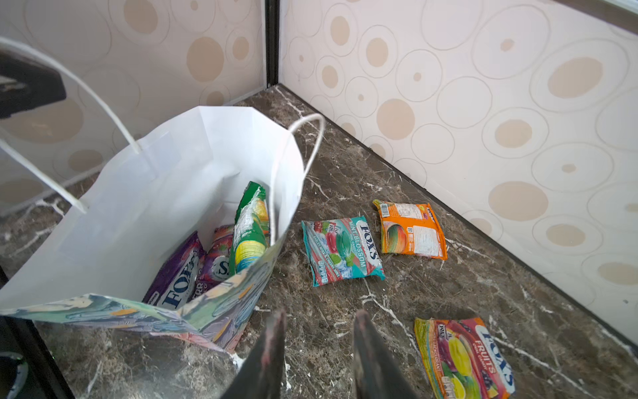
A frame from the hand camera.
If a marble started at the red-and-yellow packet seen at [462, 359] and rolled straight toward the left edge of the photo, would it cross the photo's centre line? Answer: yes
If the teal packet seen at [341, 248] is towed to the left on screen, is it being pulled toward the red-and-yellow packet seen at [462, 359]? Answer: no
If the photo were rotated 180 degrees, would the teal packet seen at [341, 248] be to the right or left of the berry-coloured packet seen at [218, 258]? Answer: left
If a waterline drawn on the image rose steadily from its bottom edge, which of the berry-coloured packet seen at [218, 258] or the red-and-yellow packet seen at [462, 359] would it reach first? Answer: the red-and-yellow packet
